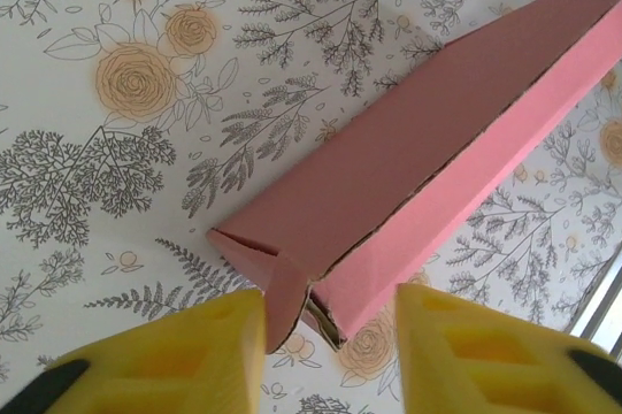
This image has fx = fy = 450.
Could you work out the full three-part move from my fingertips to the creased whitish sheet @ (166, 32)? Reply in plain English.
Travel 8.6 cm to the left, 2.0 cm up and 17.6 cm forward.
how far is the paper box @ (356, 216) away from the gripper tips
Reply in plain English.
4.5 cm away.
